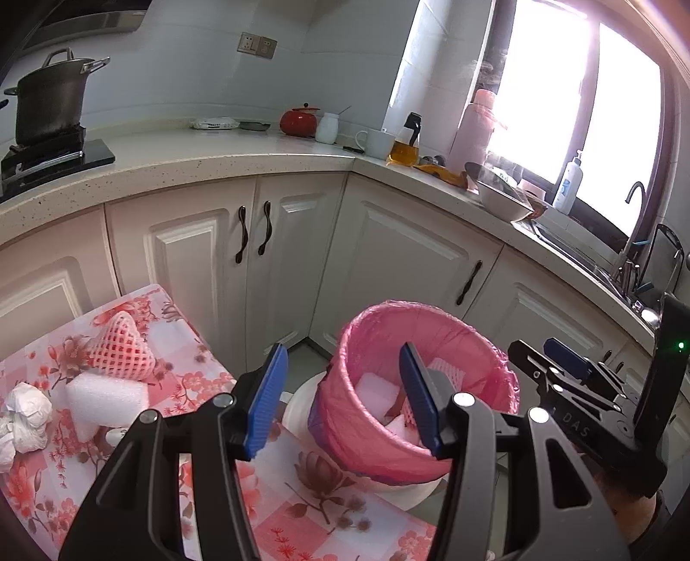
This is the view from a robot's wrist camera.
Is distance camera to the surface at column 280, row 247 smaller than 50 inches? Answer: yes
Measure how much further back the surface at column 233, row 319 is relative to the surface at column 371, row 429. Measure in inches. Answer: about 16.5 inches
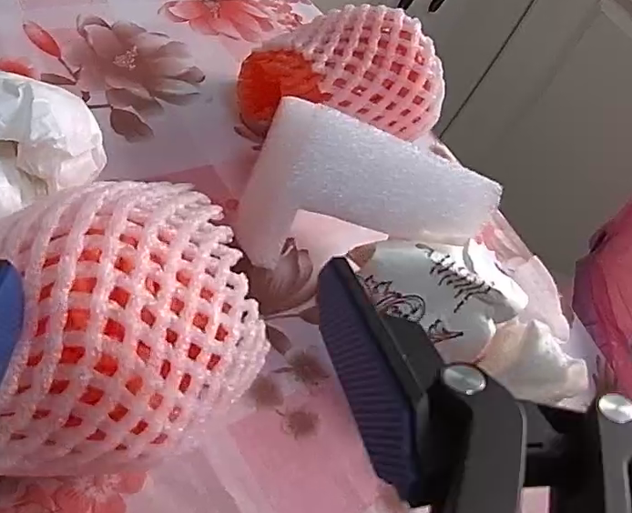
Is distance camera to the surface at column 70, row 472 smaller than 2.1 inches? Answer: no
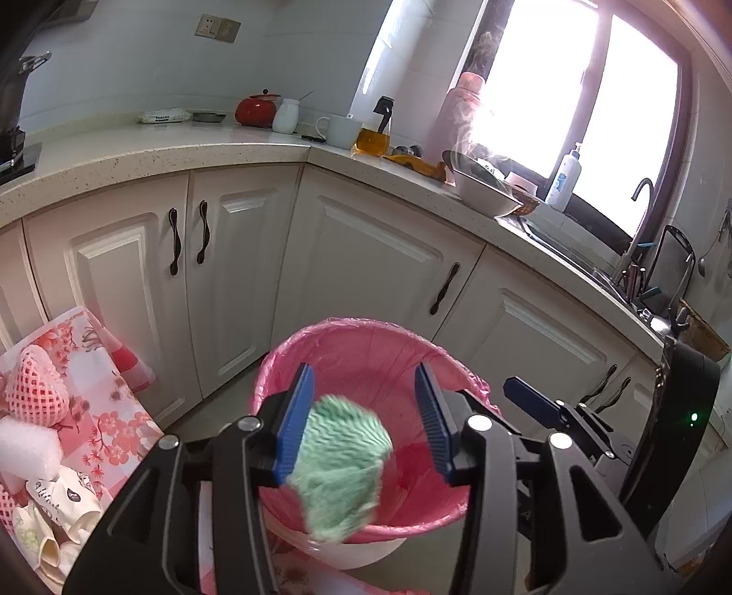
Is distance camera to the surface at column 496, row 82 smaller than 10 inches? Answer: no
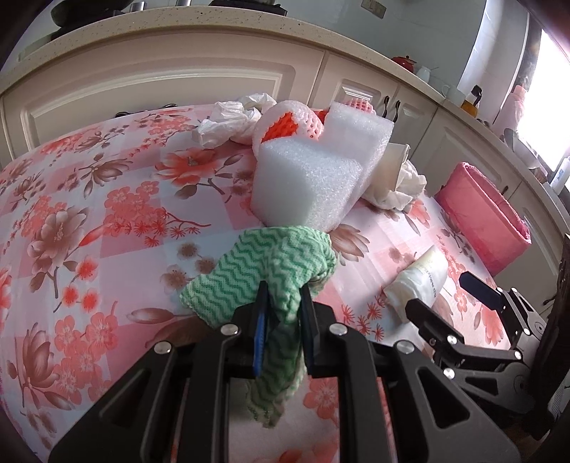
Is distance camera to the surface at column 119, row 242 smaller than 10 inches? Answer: yes
